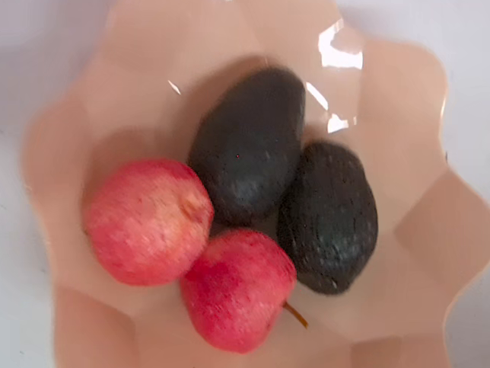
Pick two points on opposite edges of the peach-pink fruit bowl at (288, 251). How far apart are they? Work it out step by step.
Real span ≈ 23.7 cm
Edge pixels: (62, 94), (450, 363)
Span in pixels = √((450 - 62)² + (363 - 94)²) = 472 px
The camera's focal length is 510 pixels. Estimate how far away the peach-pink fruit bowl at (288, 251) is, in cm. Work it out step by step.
Distance from the camera = focal length × real span / span in pixels = 510 × 23.7 / 472 = 25.6 cm
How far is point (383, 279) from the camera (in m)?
0.300
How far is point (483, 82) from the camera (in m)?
0.399
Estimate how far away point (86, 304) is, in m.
0.237
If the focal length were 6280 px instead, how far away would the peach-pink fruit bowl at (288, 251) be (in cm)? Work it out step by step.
Distance from the camera = focal length × real span / span in pixels = 6280 × 23.7 / 472 = 315.3 cm
